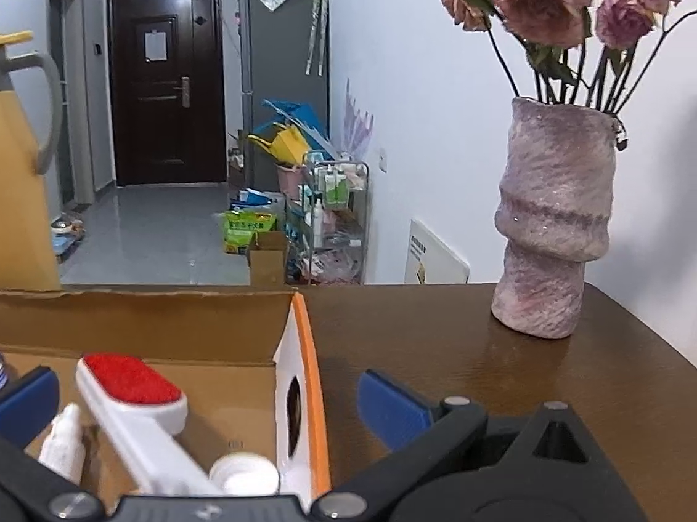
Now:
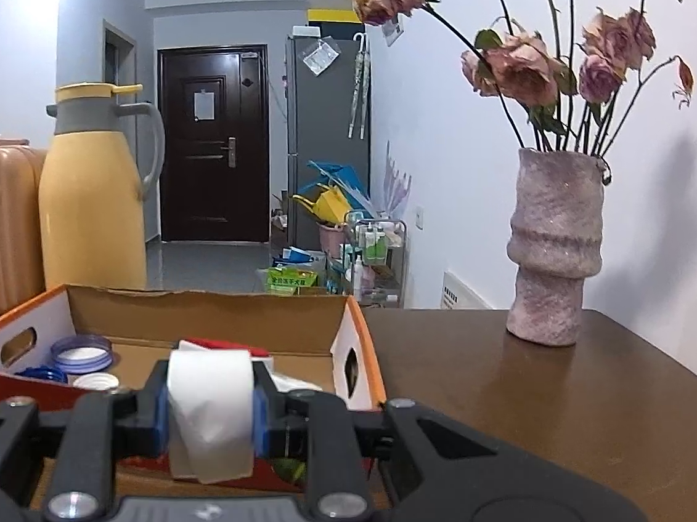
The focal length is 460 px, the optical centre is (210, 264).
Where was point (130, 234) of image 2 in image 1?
[28, 216]
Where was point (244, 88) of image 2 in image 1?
[197, 26]
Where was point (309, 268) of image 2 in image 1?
[268, 210]
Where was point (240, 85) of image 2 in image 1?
[193, 24]
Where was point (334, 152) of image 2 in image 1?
[291, 90]
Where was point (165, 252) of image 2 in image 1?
[121, 198]
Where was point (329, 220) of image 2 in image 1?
[287, 161]
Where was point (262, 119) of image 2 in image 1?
[217, 58]
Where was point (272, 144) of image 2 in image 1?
[227, 83]
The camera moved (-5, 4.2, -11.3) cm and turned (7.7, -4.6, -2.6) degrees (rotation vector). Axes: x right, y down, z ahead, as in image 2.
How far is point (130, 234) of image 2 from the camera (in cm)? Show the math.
In image 1: (28, 216)
Lens distortion: too large to triangulate
Estimated depth ≈ 58.2 cm
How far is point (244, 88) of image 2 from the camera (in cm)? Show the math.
In image 1: (197, 26)
Lens distortion: too large to triangulate
Estimated depth ≈ 459.0 cm
